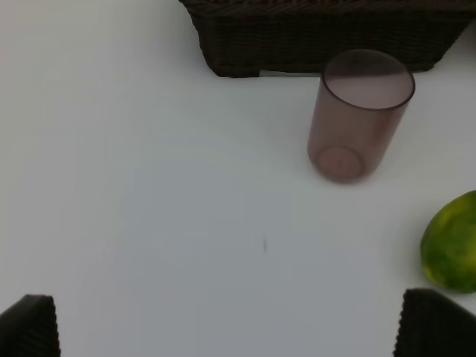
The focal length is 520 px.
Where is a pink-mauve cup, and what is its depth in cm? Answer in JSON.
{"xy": [357, 113], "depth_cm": 37.1}
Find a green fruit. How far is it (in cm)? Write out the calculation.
Location: (457, 241)
Opposite edges: (452, 200), (452, 290)
Span in the image = 290 - 200 = 90 px
True span ≈ 6.1 cm
Distance from the camera = focal length · true span / span in the image = 520 · 6.1 / 90 = 35.2 cm
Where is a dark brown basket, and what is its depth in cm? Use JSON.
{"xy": [295, 30], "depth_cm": 46.4}
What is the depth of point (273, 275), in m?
0.39
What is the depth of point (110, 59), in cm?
54.0
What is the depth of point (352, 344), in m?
0.35
